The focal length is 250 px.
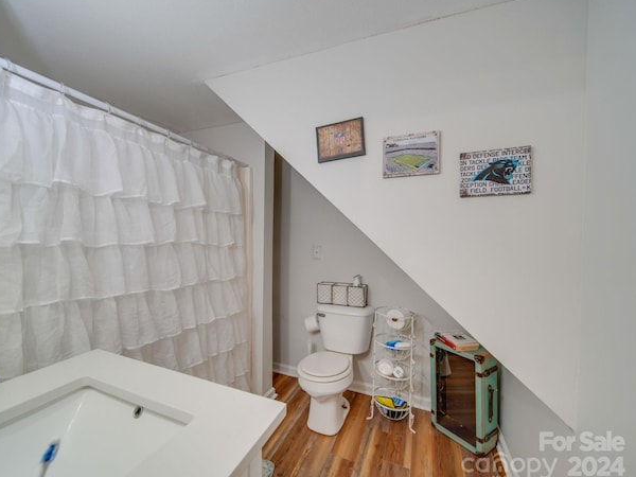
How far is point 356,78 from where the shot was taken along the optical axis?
120cm

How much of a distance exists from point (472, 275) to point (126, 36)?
187 centimetres

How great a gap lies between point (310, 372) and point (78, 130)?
167 centimetres

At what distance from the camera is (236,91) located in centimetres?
140

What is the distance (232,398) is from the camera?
598mm

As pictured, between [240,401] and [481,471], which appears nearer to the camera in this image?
[240,401]

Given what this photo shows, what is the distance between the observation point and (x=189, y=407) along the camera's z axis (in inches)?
22.0

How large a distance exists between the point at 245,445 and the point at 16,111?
1.25m

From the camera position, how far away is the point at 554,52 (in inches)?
36.5

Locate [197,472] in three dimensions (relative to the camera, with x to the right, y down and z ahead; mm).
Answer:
(-202, 390, 404)

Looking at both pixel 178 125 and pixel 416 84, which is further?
pixel 178 125

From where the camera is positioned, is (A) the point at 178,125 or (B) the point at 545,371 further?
(A) the point at 178,125

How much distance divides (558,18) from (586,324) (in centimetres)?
108

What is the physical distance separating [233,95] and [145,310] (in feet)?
4.06

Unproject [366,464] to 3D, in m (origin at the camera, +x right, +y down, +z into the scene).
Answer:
(0.26, 1.24, 1.36)

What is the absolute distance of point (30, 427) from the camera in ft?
1.88

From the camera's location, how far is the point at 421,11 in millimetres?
1030

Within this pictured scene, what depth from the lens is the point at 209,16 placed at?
1026 mm

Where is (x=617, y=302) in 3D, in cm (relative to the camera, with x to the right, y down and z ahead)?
(81, 17, 70)

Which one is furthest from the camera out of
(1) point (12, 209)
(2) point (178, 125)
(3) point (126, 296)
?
(2) point (178, 125)

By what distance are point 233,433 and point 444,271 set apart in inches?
37.1

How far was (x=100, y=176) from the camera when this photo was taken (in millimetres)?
1018

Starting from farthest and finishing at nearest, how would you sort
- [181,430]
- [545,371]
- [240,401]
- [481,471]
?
[481,471], [545,371], [240,401], [181,430]
